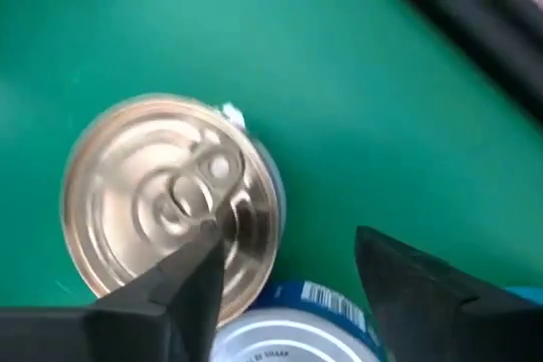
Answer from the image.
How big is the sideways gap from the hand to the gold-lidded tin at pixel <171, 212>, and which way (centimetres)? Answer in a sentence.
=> To line the gripper up with the gold-lidded tin at pixel <171, 212>, it needs to move 4.2 cm left.
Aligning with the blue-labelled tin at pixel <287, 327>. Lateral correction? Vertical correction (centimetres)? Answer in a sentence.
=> The lateral and vertical move bringing the gripper in line with the blue-labelled tin at pixel <287, 327> is 0.0 cm left and 3.7 cm down.
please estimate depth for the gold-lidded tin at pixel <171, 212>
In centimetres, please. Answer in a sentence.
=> In this image, the depth of the gold-lidded tin at pixel <171, 212> is roughly 11.9 cm.
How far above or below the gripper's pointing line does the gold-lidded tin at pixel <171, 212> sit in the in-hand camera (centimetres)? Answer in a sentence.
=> Measured in the wrist cam image, the gold-lidded tin at pixel <171, 212>'s vertical distance from the end effector's aim line is 0.4 cm up.
